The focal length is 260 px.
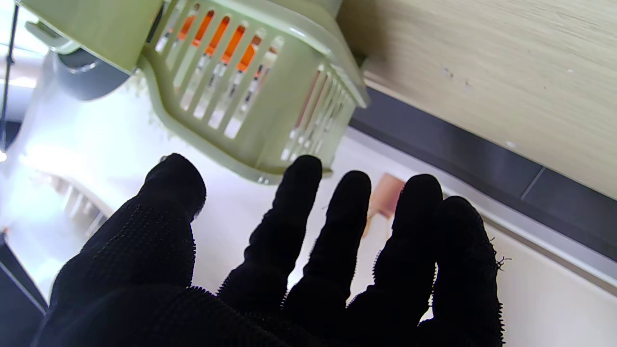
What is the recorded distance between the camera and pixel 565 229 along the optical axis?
453mm

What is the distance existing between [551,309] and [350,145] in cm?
48.4

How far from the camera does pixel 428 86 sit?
378 mm

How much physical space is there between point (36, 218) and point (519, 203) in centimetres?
154.0

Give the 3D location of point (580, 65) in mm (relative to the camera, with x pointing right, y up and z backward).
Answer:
(197, 80, -181)

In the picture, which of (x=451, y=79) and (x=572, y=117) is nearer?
(x=572, y=117)

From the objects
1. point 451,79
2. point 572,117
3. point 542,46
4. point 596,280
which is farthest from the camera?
point 596,280

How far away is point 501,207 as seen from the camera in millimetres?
496

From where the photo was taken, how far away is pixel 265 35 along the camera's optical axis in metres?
0.233

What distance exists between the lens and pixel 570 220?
450mm

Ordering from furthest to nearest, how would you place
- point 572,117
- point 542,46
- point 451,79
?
1. point 451,79
2. point 572,117
3. point 542,46

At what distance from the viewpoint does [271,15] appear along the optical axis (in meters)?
0.217

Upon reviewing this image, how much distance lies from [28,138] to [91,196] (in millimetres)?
354

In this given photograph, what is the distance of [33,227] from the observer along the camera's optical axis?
1027 millimetres

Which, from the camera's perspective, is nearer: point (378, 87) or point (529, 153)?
point (529, 153)

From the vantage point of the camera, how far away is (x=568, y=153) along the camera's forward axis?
343mm

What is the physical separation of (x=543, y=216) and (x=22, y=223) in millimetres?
1656

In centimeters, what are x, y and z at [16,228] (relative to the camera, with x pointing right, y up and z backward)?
(-115.6, -20.2, -105.0)

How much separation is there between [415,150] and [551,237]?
0.916ft

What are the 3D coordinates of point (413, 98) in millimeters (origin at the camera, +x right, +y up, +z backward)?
(204, 145, -473)

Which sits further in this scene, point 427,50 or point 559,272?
point 559,272

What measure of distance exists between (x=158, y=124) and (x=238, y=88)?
76.6 cm

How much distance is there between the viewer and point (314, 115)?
12.28 inches
